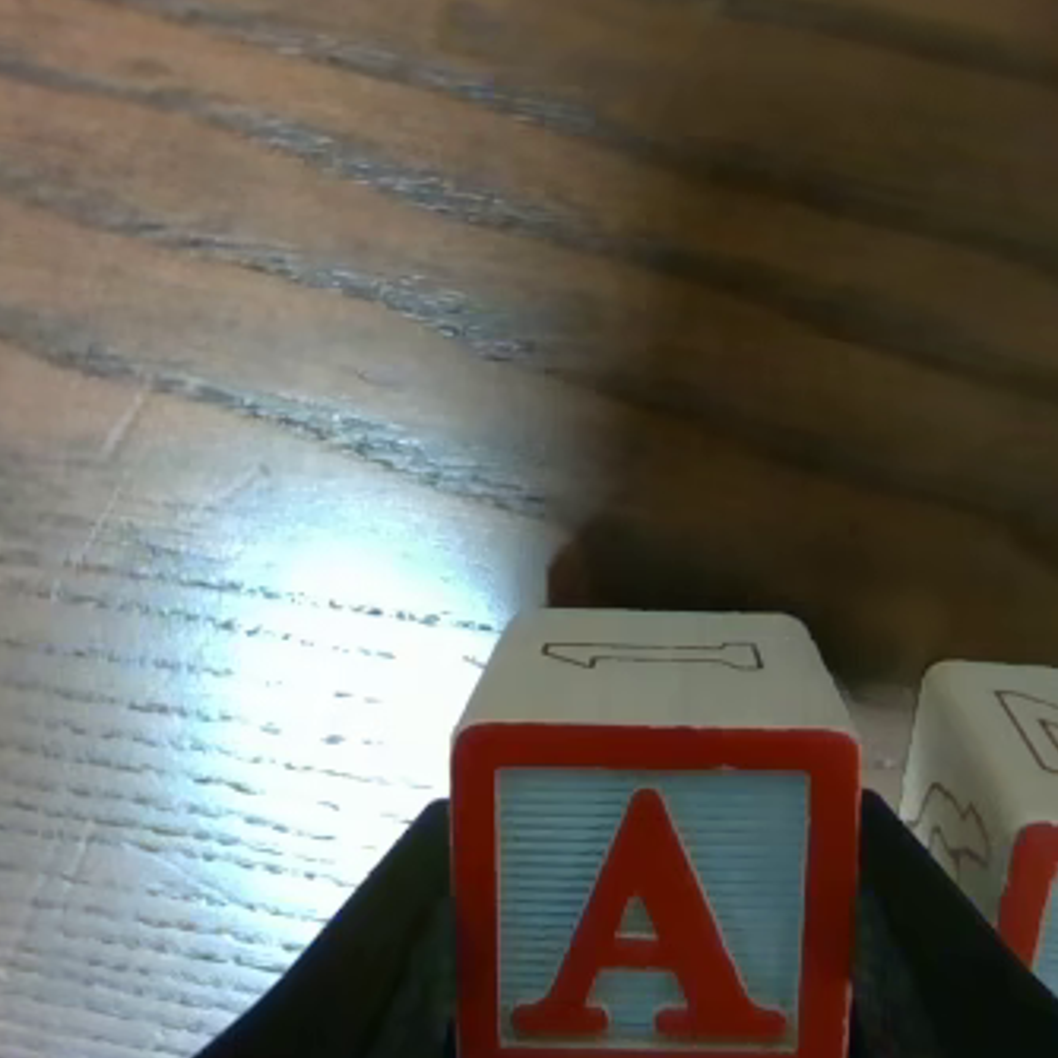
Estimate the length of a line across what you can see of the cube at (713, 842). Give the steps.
Real span ≈ 2.9 cm
Opposite edges: (454, 842), (856, 842)
Span in pixels = 856 − 454 = 402 px
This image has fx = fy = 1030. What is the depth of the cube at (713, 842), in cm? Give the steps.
Depth = focal length × real span ÷ span in pixels = 1030 × 2.9 ÷ 402 = 7.4 cm
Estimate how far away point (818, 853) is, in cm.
7.5
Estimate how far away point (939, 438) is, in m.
0.105
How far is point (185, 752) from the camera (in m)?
0.117
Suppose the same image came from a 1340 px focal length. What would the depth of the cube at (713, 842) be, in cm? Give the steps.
Depth = focal length × real span ÷ span in pixels = 1340 × 2.9 ÷ 402 = 9.7 cm
